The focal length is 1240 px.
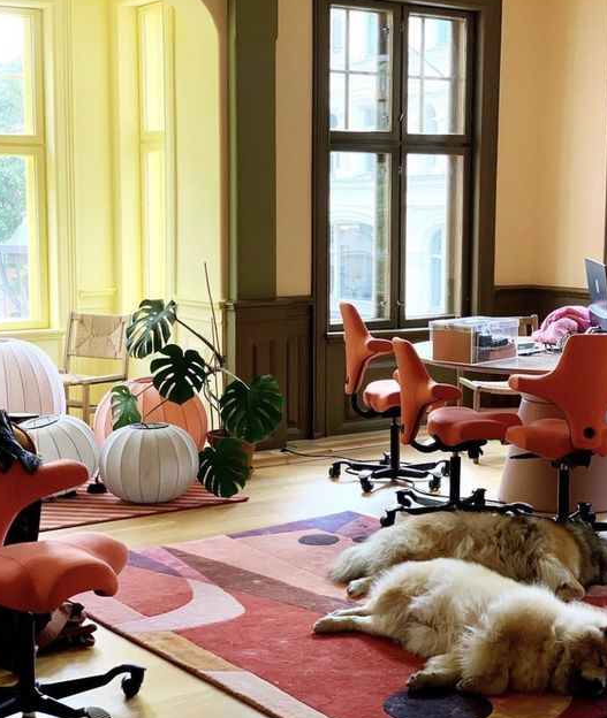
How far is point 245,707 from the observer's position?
11.9 feet

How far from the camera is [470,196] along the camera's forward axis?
26.4 ft

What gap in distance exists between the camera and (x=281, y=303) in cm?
713

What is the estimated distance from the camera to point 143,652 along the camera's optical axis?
4.05 meters

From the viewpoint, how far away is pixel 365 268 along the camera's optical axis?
25.4 feet

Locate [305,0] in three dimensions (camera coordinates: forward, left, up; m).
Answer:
(7.11, -0.01, 2.05)

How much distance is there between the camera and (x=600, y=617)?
361 centimetres

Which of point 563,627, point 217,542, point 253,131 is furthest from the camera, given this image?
point 253,131

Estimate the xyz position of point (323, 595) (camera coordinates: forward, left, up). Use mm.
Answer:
(4566, -72, -868)

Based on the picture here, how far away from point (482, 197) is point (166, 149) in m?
2.08

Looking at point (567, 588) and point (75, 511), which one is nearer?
point (567, 588)

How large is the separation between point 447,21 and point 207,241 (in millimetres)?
2193

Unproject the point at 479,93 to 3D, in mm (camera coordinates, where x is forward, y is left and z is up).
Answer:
(7910, -1122, 1691)

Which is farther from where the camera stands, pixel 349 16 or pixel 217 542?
pixel 349 16

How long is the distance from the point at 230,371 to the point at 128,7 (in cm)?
256

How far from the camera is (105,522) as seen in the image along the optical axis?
5679mm

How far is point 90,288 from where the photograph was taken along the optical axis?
8129 mm

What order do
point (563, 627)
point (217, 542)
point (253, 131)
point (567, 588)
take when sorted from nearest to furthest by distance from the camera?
1. point (563, 627)
2. point (567, 588)
3. point (217, 542)
4. point (253, 131)

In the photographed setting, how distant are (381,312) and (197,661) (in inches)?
164

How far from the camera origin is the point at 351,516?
578 cm

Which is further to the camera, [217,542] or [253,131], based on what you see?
[253,131]

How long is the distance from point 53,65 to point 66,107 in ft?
0.89

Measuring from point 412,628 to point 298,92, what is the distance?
403 centimetres
